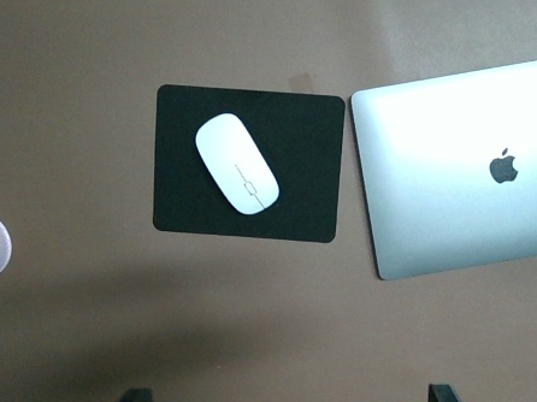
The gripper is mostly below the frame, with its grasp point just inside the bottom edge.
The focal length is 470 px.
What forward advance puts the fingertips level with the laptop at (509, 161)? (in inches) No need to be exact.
14 inches
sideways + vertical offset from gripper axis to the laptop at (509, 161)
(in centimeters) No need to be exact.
right: 21 centimeters / up: 10 centimeters
